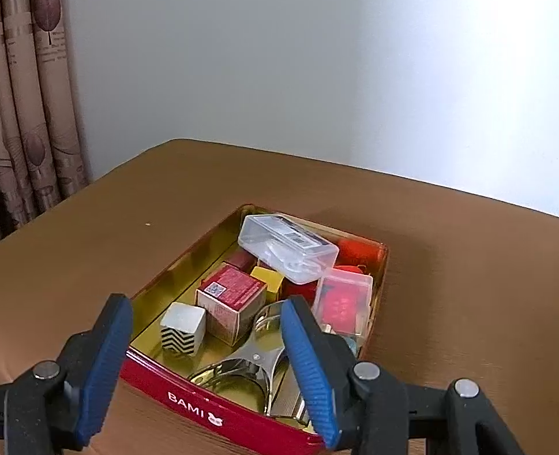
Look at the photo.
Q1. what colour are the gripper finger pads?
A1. The finger pads are blue.

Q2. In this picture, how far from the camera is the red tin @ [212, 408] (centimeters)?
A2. 21.3 cm.

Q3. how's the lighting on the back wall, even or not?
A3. It's uneven, with a bright patch towards the right.

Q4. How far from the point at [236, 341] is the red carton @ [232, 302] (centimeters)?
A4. 4.1 cm.

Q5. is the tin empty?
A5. No, it's holding several items.

